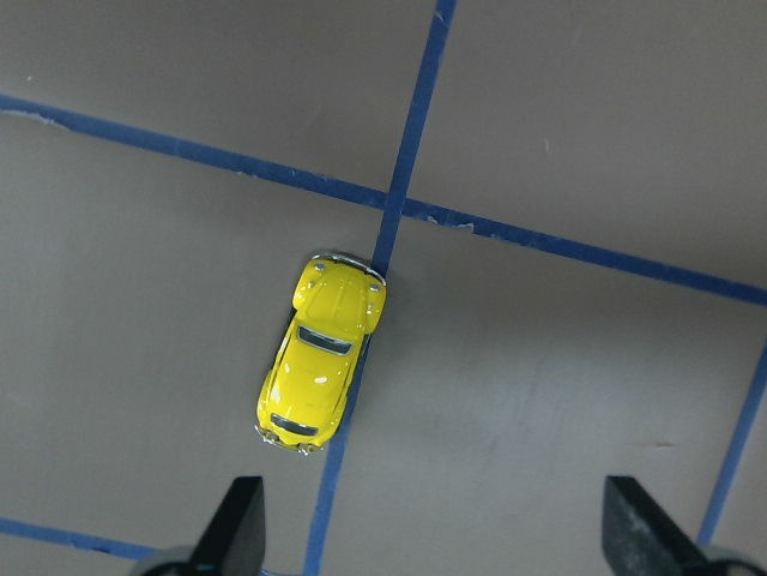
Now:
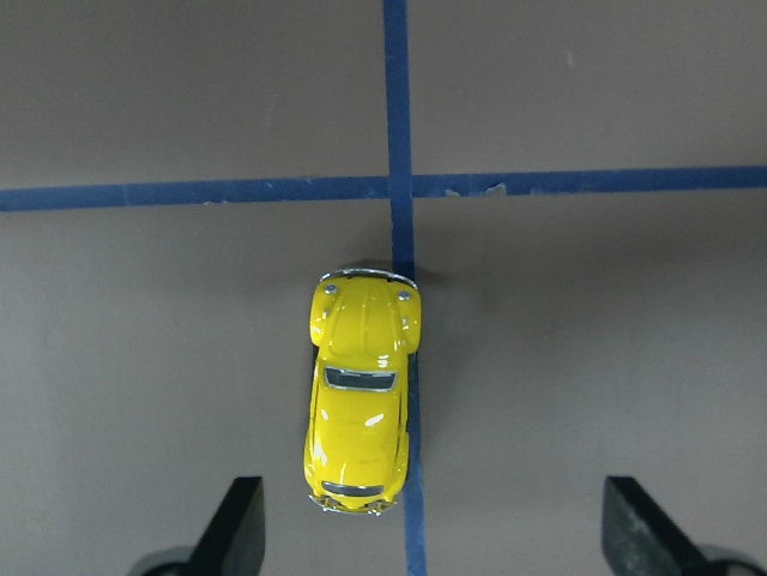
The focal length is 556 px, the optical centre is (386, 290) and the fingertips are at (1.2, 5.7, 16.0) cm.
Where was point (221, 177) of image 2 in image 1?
[257, 155]
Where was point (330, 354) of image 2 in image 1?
[305, 316]
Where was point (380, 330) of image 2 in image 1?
[349, 309]
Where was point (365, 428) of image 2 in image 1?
[318, 380]
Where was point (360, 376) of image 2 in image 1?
[324, 339]
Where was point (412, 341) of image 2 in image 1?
[371, 325]
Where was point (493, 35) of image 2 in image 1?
[495, 113]
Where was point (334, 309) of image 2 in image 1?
[318, 283]
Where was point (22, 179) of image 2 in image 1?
[98, 111]
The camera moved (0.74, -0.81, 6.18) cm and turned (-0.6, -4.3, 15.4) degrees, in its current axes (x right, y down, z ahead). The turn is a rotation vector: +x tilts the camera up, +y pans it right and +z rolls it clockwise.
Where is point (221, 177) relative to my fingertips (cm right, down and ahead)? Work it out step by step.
Match in image 1: (257, 155)
Lens distortion: small
With the camera's turn undone = (257, 155) rotated by (0.6, 4.3, -15.4) degrees = (268, 184)
Shift in x = 268 − 221 = 47 px
Pixels from centre = 268 − 386 = -118 px
Depth = (focal length × move right − pixels from centre × move ahead) / shift = (556 × 0.74 − (-118) × 6.18) / 47 = (411.44 − (-729.24)) / 47 = 1140.68 / 47 = 24.3 cm
Right of the camera = (x − centre x) × depth / focal length = (221 − 386) × 24.3 / 556 = -7.2 cm
Down from the camera = (y − centre y) × depth / focal length = (177 − 290) × 24.3 / 556 = -4.9 cm
Offset = (right, down, depth) − fingertips = (-7.2, -4.9, 24.3) − (1.2, 5.7, 16.0) = (-8.4, -10.6, 8.3) cm
Is that point where the fingertips would close? no
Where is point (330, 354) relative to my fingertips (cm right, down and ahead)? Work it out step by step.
Match in image 1: (305, 316)
Lens distortion: small
With the camera's turn undone = (305, 316) rotated by (0.6, 4.3, -15.4) degrees = (356, 325)
Shift in y = 325 − 354 = -29 px
Pixels from centre = 325 − 290 = 35 px
Depth = (focal length × move down − pixels from centre × move ahead) / shift = (556 × (-0.81) − 35 × 6.18) / (-29) = (-450.36 − 216.3) / (-29) = -666.66 / (-29) = 23.0 cm
Right of the camera = (x − centre x) × depth / focal length = (330 − 386) × 23.0 / 556 = -2.3 cm
Down from the camera = (y − centre y) × depth / focal length = (354 − 290) × 23.0 / 556 = 2.6 cm
Offset = (right, down, depth) − fingertips = (-2.3, 2.6, 23.0) − (1.2, 5.7, 16.0) = (-3.5, -3.1, 7.0) cm
Is that point where the fingertips would close? no
